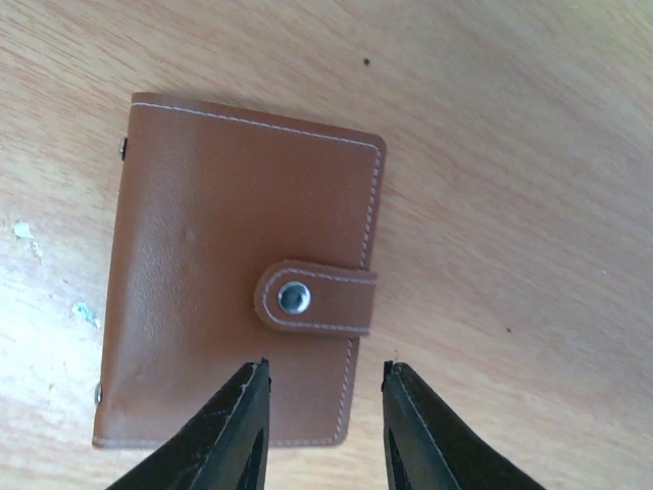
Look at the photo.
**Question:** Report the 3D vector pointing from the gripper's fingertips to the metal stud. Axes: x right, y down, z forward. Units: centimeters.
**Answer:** (-0.9, -1.7, 2.5)

